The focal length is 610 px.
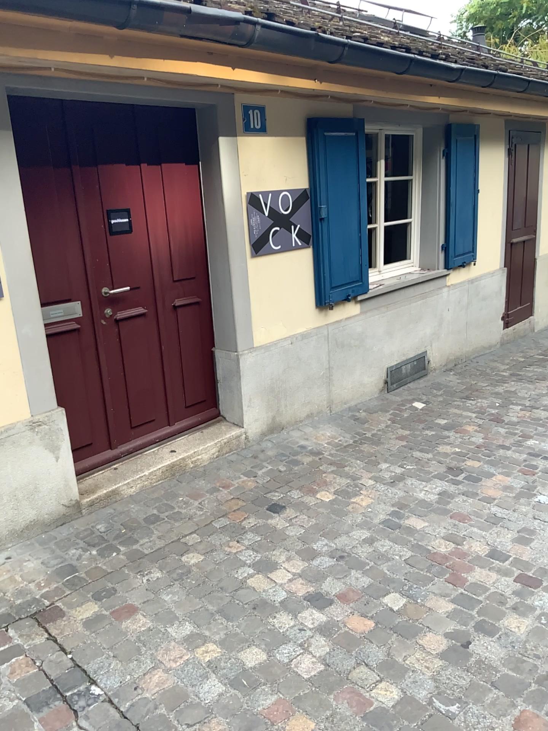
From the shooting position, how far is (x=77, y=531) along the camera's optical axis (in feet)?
9.53

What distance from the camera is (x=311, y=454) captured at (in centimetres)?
385

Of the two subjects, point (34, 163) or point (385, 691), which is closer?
point (385, 691)

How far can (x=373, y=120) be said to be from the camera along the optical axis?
15.8 ft

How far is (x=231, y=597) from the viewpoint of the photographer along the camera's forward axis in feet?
7.99

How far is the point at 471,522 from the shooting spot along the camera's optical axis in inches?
117

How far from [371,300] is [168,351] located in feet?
6.11

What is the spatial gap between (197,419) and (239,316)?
0.73 m

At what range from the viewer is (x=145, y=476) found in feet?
11.1

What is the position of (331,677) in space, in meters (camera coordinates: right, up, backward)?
(0.19, -1.05, -2.01)

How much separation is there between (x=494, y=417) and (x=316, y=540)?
86.6 inches

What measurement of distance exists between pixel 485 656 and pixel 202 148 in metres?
2.96

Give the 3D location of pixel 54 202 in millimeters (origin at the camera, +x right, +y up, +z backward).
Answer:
(-1059, 749, -2953)

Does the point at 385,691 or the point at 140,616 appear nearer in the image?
the point at 385,691

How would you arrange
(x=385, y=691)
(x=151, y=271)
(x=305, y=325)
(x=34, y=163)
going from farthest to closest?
(x=305, y=325) > (x=151, y=271) > (x=34, y=163) > (x=385, y=691)

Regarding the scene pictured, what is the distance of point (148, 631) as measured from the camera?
2236mm

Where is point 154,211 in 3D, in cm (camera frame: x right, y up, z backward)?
(-67, 83, -345)

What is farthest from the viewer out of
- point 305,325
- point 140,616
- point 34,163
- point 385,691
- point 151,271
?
point 305,325

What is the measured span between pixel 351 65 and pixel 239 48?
93cm

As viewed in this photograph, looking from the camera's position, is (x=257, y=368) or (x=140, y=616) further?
(x=257, y=368)

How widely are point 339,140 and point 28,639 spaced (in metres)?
3.49

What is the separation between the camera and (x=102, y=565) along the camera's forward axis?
8.69ft

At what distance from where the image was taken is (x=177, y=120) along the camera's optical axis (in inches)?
136
